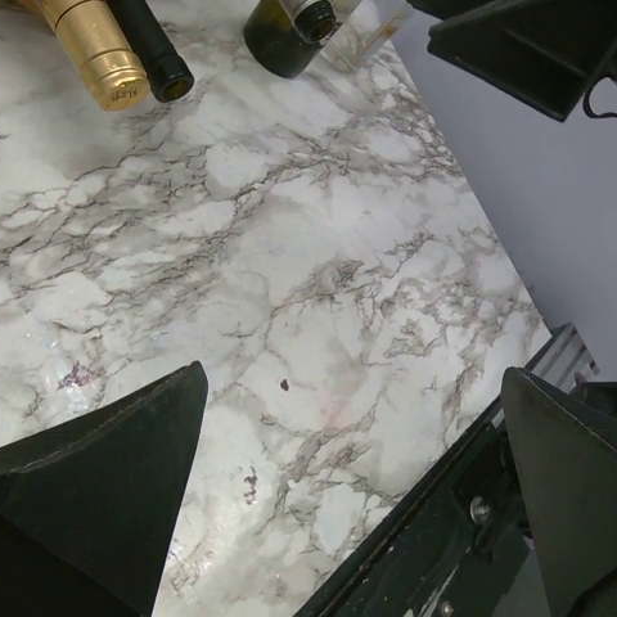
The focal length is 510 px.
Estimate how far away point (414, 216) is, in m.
0.615
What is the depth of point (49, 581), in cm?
7.8
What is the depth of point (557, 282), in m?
0.770
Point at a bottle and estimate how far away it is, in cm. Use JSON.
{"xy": [86, 31], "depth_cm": 23.5}
